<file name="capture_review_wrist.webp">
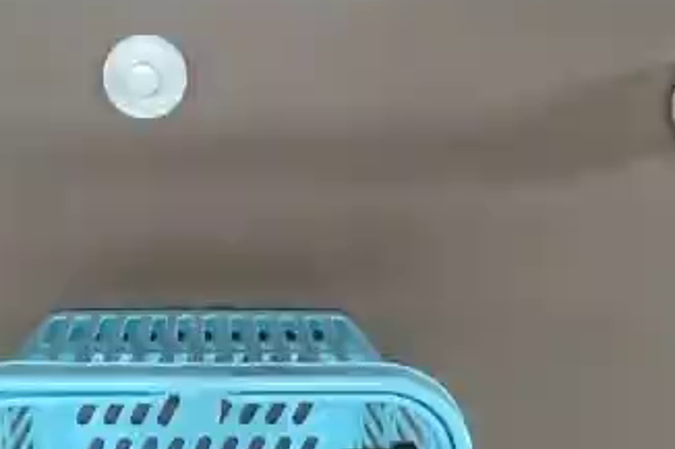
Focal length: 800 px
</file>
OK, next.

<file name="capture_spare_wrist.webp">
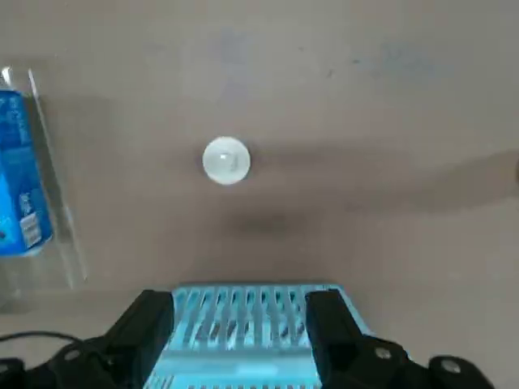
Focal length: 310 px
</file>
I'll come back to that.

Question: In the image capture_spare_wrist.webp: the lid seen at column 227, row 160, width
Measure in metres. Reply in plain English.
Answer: 0.062 m wide.

